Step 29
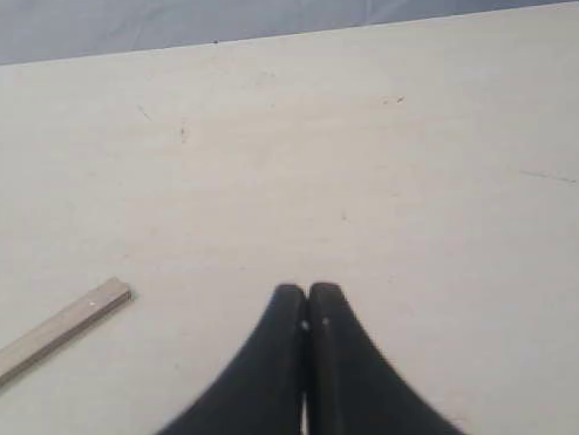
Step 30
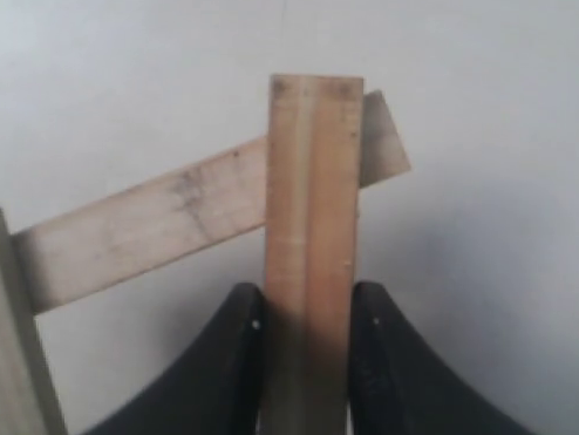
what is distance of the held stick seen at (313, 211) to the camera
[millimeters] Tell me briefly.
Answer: About 98 millimeters.
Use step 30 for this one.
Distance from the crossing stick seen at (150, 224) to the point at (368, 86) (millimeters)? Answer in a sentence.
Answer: I get 91 millimeters.
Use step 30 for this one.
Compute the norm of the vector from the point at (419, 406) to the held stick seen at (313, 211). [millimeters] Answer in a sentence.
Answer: The distance is about 38 millimeters.
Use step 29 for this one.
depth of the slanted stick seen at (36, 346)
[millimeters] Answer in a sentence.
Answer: The slanted stick seen at (36, 346) sits about 339 millimeters away.
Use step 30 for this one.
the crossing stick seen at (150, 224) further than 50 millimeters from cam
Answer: yes
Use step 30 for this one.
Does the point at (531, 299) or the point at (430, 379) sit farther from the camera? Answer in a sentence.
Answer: The point at (531, 299) is deeper.
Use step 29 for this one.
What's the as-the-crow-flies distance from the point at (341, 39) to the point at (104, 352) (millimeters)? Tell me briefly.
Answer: Looks like 437 millimeters.
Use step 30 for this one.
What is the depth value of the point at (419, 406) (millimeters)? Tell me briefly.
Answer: Roughly 71 millimeters.
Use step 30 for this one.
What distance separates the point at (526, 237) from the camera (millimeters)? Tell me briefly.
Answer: Roughly 169 millimeters.
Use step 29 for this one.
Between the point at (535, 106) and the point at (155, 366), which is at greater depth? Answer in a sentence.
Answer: That would be the point at (535, 106).
